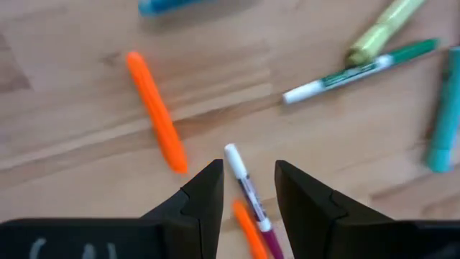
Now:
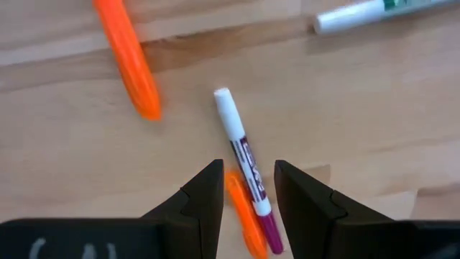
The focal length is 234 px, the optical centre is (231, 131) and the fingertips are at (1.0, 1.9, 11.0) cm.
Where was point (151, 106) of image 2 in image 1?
[180, 161]
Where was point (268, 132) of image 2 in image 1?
[263, 168]
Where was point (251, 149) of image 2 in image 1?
[253, 182]
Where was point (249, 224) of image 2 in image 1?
[254, 241]
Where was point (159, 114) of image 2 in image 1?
[186, 169]
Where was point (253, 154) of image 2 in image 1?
[255, 185]
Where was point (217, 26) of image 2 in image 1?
[221, 106]
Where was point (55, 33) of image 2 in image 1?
[115, 122]
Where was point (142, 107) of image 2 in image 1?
[174, 163]
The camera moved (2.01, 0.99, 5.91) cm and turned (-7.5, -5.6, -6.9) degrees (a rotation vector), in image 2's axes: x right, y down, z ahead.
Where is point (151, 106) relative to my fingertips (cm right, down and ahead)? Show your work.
Match in image 1: (180, 161)
Lens distortion: small
Corrected for the turn = (180, 161) rotated by (7.5, 5.6, 6.9) degrees = (202, 125)
Disparity in x = 202 - 151 = 51 px
Pixels from centre = 202 - 231 = -29 px
Depth = (focal length * move right - pixels from centre * move ahead) / disparity = (234 * 2.01 - (-29) * 5.91) / 51 = (470.34 - (-171.39)) / 51 = 641.73 / 51 = 12.6 cm
Right of the camera = (x - centre x) * depth / focal length = (151 - 231) * 12.6 / 234 = -4.3 cm
Down from the camera = (y - centre y) * depth / focal length = (106 - 131) * 12.6 / 234 = -1.3 cm
Offset = (right, down, depth) - fingertips = (-4.3, -1.3, 12.6) - (1.0, 1.9, 11.0) = (-5.3, -3.2, 1.6) cm
Is that point where the fingertips would close? no
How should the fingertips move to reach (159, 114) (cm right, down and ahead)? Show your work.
Match in image 1: (186, 169)
Lens distortion: small
Corrected for the turn = (186, 169) rotated by (7.5, 5.6, 6.9) degrees = (207, 134)
Disparity in x = 207 - 159 = 48 px
Pixels from centre = 207 - 231 = -24 px
Depth = (focal length * move right - pixels from centre * move ahead) / disparity = (234 * 2.01 - (-24) * 5.91) / 48 = (470.34 - (-141.84)) / 48 = 612.18 / 48 = 12.8 cm
Right of the camera = (x - centre x) * depth / focal length = (159 - 231) * 12.8 / 234 = -3.9 cm
Down from the camera = (y - centre y) * depth / focal length = (114 - 131) * 12.8 / 234 = -0.9 cm
Offset = (right, down, depth) - fingertips = (-3.9, -0.9, 12.8) - (1.0, 1.9, 11.0) = (-4.9, -2.8, 1.8) cm
Is that point where the fingertips would close? no
